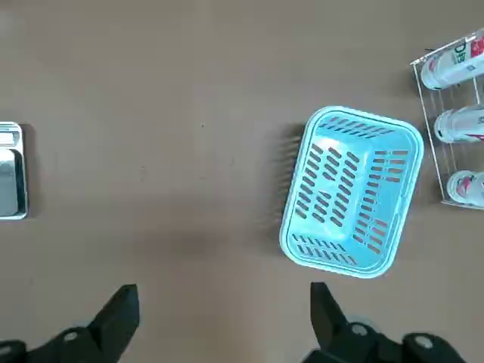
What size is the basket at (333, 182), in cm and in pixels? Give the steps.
True span: about 27.3 cm
Opposite edges: (329, 271), (371, 114)
Span in the image = sqrt((371 - 329)^2 + (271 - 114)^2) = 163 px
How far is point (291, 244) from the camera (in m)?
0.54
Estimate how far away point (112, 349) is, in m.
0.12
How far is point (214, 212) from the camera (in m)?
0.64
